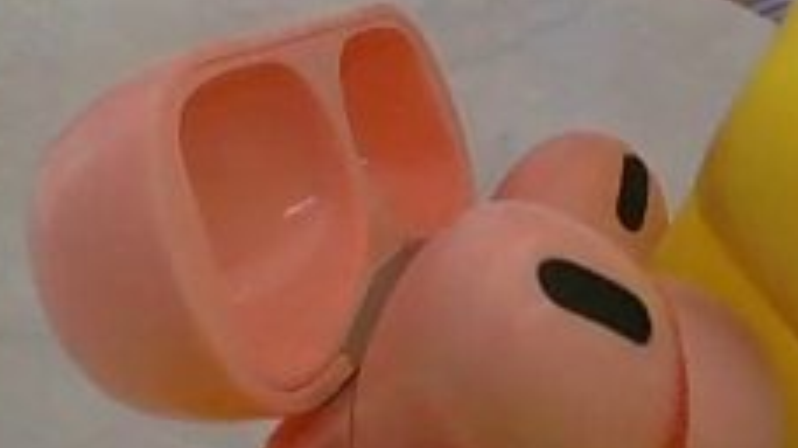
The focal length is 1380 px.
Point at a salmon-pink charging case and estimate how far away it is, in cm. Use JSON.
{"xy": [330, 155], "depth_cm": 9.2}
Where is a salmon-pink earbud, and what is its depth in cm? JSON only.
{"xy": [526, 365], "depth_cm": 6.4}
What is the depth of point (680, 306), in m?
0.077
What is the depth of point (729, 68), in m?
0.722
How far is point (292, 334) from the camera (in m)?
0.079
